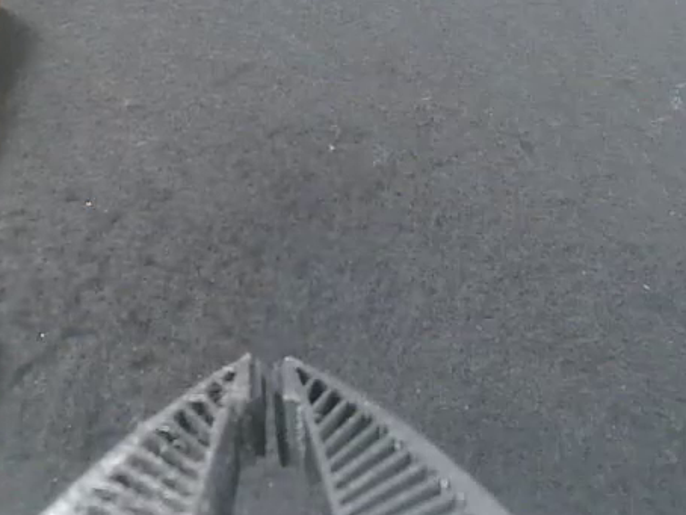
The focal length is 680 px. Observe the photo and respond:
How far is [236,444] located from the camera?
0.119m

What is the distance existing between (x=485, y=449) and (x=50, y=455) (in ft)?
0.425

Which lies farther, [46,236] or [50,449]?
[46,236]

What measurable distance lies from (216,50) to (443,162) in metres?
0.111

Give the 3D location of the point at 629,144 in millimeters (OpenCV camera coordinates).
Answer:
(112, -44, 276)

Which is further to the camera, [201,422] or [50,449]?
[50,449]

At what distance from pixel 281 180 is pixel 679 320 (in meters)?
0.146

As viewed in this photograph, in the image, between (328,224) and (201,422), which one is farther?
(328,224)

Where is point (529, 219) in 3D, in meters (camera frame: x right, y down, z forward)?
(0.068, -0.014, 0.253)

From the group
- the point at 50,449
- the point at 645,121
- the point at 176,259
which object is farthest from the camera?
the point at 645,121

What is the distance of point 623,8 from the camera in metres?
0.323

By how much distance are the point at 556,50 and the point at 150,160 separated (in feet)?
0.592

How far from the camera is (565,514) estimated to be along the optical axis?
0.647ft

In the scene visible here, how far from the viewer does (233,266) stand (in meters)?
0.236

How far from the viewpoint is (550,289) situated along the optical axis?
0.238 metres

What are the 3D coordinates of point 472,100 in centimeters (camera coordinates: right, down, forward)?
(5.3, -6.5, 28.6)

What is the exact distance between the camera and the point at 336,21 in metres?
0.310

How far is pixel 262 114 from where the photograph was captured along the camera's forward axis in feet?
0.907

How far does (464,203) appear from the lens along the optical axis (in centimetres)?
25.6

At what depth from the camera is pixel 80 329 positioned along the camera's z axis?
8.68 inches

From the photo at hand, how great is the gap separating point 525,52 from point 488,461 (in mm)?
183

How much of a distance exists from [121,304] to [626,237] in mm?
179

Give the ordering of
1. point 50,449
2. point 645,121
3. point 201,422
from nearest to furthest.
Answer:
point 201,422
point 50,449
point 645,121
